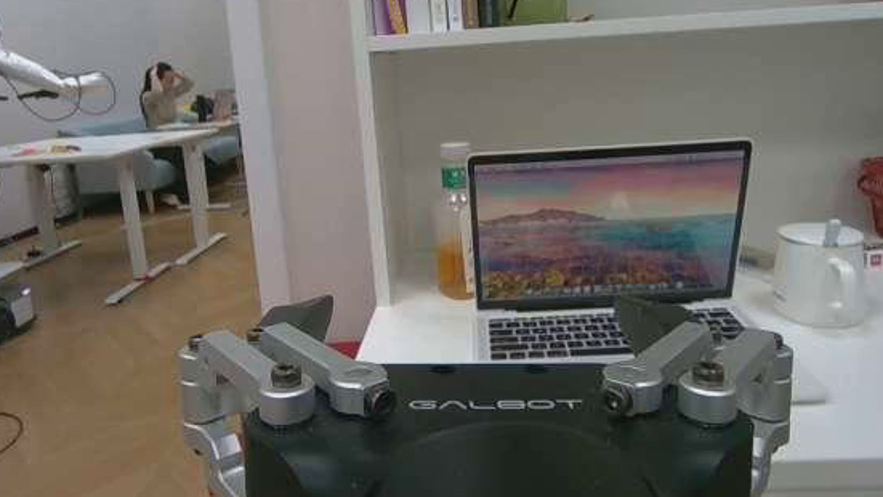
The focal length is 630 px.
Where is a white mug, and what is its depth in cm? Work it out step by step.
Location: (818, 273)
Opposite edges: (820, 223), (820, 327)
Size in the image = 327 - 223 = 104 px
Physical size ~ 11.6 cm
Depth = focal length * physical size / size in the image = 630 * 11.6 / 104 = 70.3 cm
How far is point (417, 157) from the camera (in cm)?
101.7
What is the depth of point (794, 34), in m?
0.958
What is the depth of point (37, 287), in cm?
324.0
